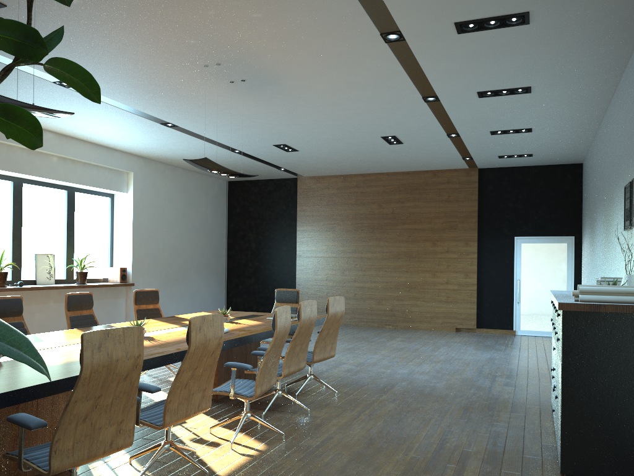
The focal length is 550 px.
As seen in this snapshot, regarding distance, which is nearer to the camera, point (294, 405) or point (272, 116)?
point (294, 405)

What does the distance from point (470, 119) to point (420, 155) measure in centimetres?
276

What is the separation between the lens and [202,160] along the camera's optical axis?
588 cm

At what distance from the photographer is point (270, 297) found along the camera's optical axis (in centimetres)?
1432

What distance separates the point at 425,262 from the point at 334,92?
6.48 meters

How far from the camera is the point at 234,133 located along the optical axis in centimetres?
941

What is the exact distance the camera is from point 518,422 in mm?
5236

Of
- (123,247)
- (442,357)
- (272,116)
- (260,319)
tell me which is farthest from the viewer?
(123,247)

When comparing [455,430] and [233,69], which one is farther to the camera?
[233,69]

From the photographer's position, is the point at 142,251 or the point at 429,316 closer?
the point at 142,251

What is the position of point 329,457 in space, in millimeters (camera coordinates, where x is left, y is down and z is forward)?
(-93, 1488, 4204)

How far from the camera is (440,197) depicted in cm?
1262

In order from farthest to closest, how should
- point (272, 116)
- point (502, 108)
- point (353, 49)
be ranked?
point (272, 116), point (502, 108), point (353, 49)

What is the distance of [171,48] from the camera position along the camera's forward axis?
5715 mm

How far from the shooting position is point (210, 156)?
11.5m

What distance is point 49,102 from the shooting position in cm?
773

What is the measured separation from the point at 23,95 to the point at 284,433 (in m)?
5.89

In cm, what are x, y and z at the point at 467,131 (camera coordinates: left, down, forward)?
(-249, -217, 906)

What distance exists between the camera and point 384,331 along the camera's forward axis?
12329mm

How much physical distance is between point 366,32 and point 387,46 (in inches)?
15.7

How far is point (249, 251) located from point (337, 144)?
5236 mm

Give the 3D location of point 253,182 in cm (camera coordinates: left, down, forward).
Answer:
(168, -214, 1453)

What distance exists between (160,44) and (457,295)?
29.1 feet
